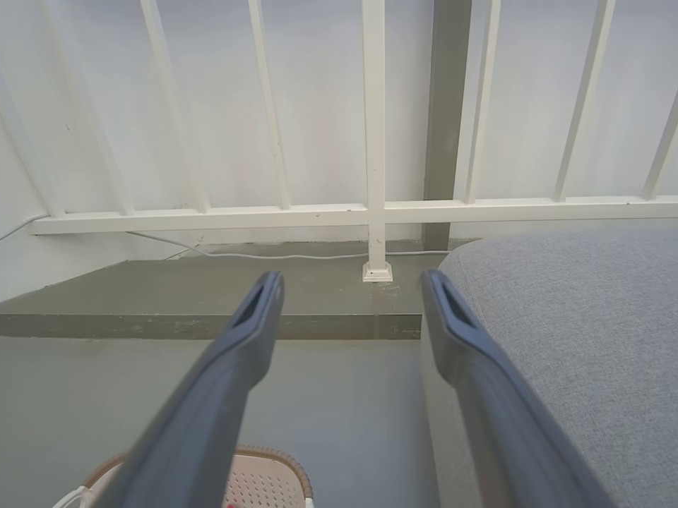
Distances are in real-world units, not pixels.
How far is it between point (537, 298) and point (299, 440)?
0.446m

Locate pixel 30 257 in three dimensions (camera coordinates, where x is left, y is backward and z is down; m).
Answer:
(0.775, -0.847, 0.008)

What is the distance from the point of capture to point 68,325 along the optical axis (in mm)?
807

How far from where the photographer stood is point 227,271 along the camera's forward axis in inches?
35.67

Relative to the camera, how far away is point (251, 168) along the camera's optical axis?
0.977 metres

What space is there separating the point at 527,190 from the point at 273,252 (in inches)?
28.38

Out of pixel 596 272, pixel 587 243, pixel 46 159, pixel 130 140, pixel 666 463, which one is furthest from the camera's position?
pixel 130 140

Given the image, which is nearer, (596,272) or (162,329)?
(596,272)

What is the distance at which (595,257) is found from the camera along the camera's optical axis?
37.2cm

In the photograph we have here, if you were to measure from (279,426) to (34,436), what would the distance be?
1.499ft

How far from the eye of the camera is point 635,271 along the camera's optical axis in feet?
1.115

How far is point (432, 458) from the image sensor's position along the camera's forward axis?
0.534m

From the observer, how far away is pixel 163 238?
0.986m

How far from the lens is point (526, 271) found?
1.229ft

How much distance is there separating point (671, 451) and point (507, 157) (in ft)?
2.704

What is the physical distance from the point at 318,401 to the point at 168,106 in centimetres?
63.3

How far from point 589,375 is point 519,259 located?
164 millimetres

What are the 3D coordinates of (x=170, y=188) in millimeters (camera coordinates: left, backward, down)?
(492, -1007, -192)

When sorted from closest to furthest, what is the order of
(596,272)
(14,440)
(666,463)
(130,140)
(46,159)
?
(666,463), (596,272), (14,440), (46,159), (130,140)

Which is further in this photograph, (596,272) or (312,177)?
(312,177)

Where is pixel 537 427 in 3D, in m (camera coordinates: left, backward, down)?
(-0.035, -0.061, 0.031)

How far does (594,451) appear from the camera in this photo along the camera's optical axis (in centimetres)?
21.6
